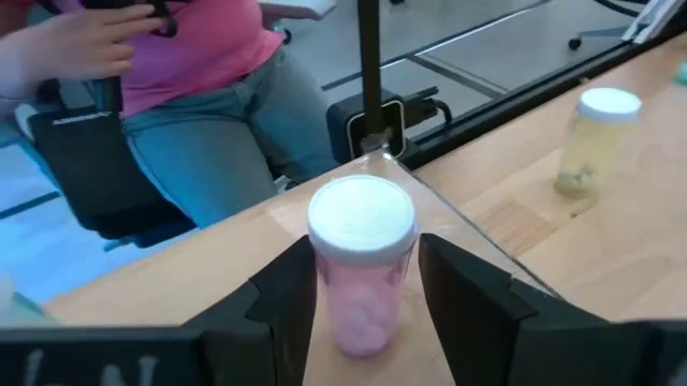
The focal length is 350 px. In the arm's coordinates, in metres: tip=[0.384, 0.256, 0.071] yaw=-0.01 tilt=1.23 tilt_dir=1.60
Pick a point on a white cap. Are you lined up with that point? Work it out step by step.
White cap: pixel (362, 220)
Going straight down, the gripper lands at: (374, 250)
Error right in the image: about -0.002 m
Error up in the image: about -0.008 m (measured in the arm's xy plane; from this camera angle, the point appears above the landing spot)
Image right, in the arm's axes = (cos(yaw), sin(yaw)) = (cos(-0.01), sin(-0.01)) = (1.000, -0.010)
Image up, in the arm's axes = (-sin(yaw), cos(yaw)) = (0.010, 1.000)
Move = error right * image right + error up * image up = -0.002 * (1.000, -0.010) + (-0.008) * (0.010, 1.000) = (-0.002, -0.008) m
Target = tip + move = (0.384, 0.256) + (-0.002, -0.008) = (0.382, 0.248) m
Length of the move = sqrt((-0.002)^2 + (-0.008)^2) = 0.008 m
Lined up (within 0.02 m)? 0.008 < 0.02, so yes
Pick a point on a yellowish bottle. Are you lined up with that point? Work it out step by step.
Yellowish bottle: pixel (590, 139)
Going straight down, the gripper lands at: (374, 250)
Error right in the image: about 0.125 m
Error up in the image: about 0.092 m
Image right, in the arm's axes = (cos(yaw), sin(yaw)) = (cos(-0.01), sin(-0.01)) = (1.000, -0.010)
Image up, in the arm's axes = (-sin(yaw), cos(yaw)) = (0.010, 1.000)
Move = error right * image right + error up * image up = 0.125 * (1.000, -0.010) + 0.092 * (0.010, 1.000) = (0.126, 0.091) m
Target = tip + move = (0.384, 0.256) + (0.126, 0.091) = (0.510, 0.347) m
Length of the move = sqrt(0.126^2 + 0.091^2) = 0.155 m
Lined up (within 0.02 m)? 0.155 >= 0.02, so no
